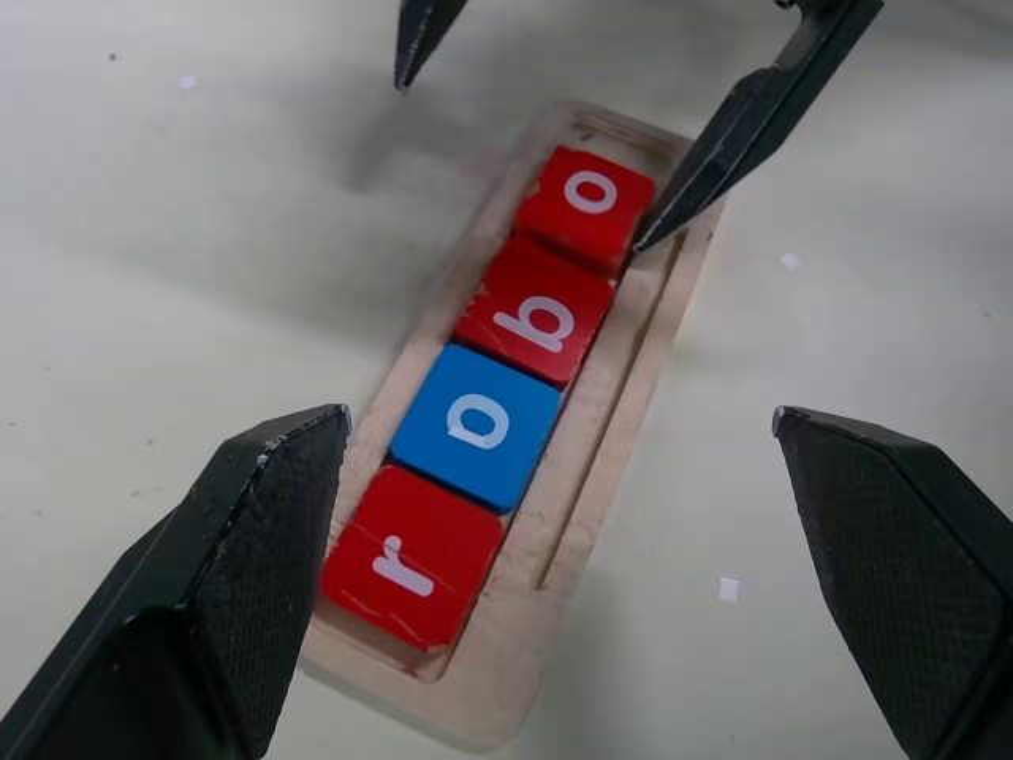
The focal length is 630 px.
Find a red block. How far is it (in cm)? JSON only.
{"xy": [535, 309], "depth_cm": 15.4}
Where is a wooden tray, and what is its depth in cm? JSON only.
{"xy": [472, 692], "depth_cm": 12.6}
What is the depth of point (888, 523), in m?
0.073
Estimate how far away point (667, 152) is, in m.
0.183
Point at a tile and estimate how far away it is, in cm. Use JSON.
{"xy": [477, 426], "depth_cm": 14.1}
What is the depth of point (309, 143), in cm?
17.3
